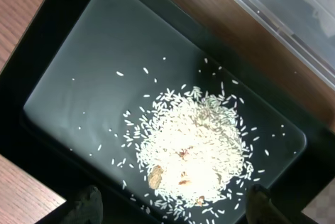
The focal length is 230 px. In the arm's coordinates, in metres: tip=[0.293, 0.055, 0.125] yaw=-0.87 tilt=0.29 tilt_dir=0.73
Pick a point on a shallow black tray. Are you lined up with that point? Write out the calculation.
Shallow black tray: at (6, 115)
Where the gripper would land: (171, 128)
Error right in the image: about -0.156 m
Error up in the image: about 0.012 m
Image right, in the arm's axes = (cos(yaw), sin(yaw)) = (cos(-0.87), sin(-0.87)) = (0.645, -0.764)
Image up, in the arm's axes = (-sin(yaw), cos(yaw)) = (0.764, 0.645)
Move = error right * image right + error up * image up = -0.156 * (0.645, -0.764) + 0.012 * (0.764, 0.645) = (-0.091, 0.127) m
New position = tip + move = (0.293, 0.055) + (-0.091, 0.127) = (0.202, 0.182) m
Length of the move = sqrt((-0.091)^2 + 0.127^2) = 0.156 m
Lined up (within 0.02 m)? 0.156 >= 0.02, so no
